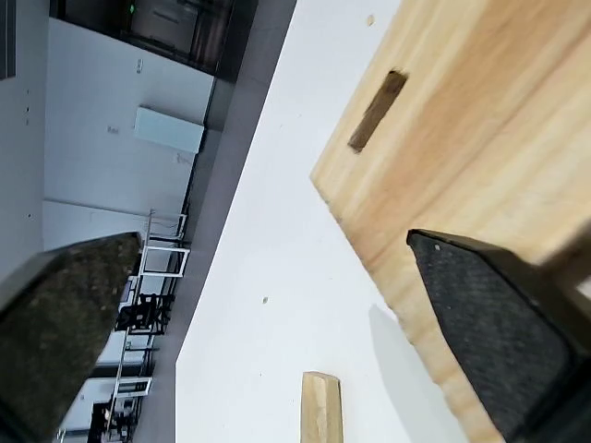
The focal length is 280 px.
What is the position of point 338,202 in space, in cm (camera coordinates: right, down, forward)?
(2.7, -1.7, 16.2)

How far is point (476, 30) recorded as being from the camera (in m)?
0.10

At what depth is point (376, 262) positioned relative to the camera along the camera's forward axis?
12.3cm

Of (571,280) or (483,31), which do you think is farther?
(483,31)

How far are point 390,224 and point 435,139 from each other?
0.120 ft

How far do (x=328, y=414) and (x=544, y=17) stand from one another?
0.18 metres

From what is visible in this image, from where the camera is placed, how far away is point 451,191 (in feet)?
0.32

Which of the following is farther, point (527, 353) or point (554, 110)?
point (554, 110)

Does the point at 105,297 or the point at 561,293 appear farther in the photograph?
the point at 105,297

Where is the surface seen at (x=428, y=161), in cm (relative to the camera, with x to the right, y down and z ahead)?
(5.2, -2.7, 10.7)

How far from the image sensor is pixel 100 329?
0.07m

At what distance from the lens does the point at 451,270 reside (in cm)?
7.2

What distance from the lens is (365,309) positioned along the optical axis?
0.478 feet

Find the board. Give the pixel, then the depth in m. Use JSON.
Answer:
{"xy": [480, 119], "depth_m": 0.092}

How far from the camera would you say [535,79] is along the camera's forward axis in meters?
0.08

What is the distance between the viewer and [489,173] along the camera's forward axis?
87mm

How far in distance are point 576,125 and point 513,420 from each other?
2.85 inches
